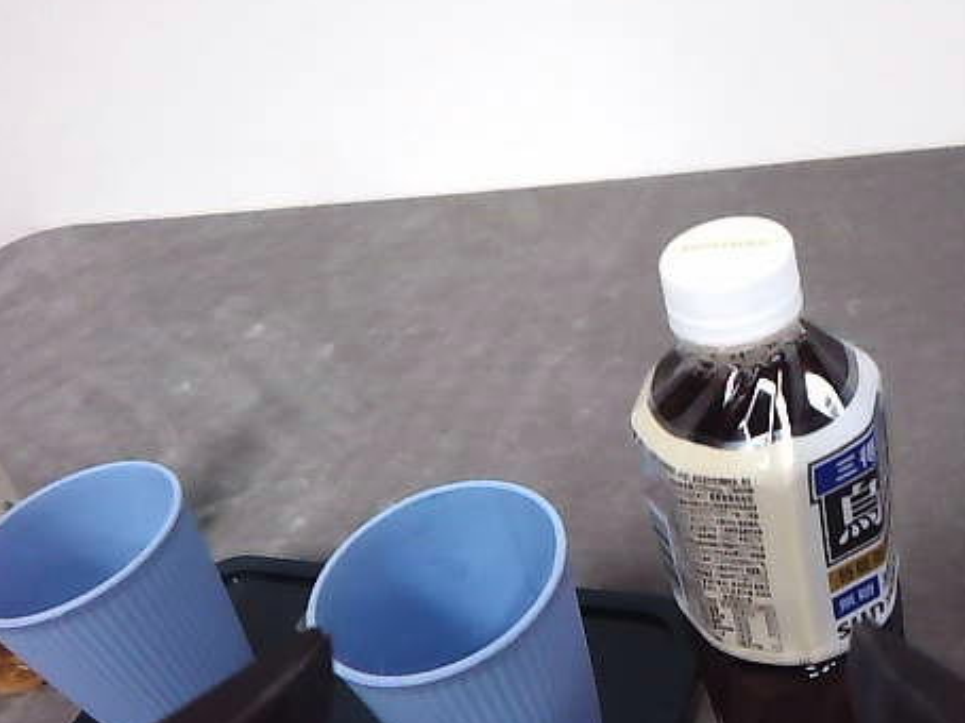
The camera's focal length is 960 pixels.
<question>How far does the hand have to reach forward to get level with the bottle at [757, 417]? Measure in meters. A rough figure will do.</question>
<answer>0.09 m</answer>
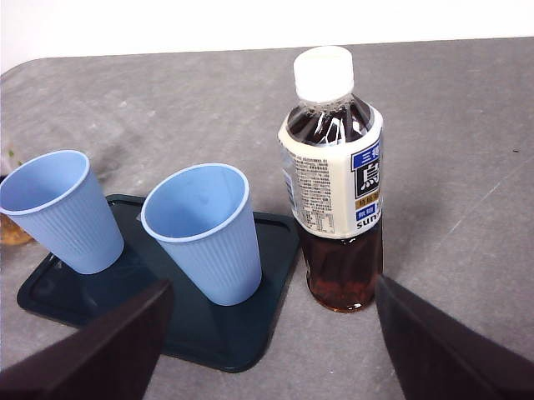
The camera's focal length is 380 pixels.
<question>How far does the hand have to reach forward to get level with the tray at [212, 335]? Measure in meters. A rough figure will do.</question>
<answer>0.15 m</answer>
